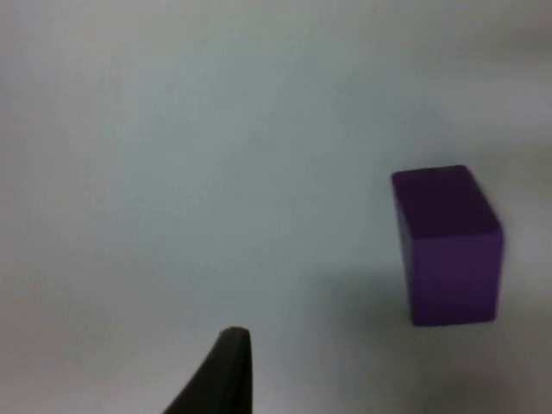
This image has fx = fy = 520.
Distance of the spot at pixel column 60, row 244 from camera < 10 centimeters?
Nope.

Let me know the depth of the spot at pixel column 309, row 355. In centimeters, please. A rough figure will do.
20 centimeters.

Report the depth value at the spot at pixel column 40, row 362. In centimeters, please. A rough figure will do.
22 centimeters.

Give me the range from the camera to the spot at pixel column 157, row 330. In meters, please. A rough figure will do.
0.21 meters.

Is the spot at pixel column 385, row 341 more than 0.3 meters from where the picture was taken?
Nope.

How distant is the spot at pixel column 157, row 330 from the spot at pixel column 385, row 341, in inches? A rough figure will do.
4 inches.

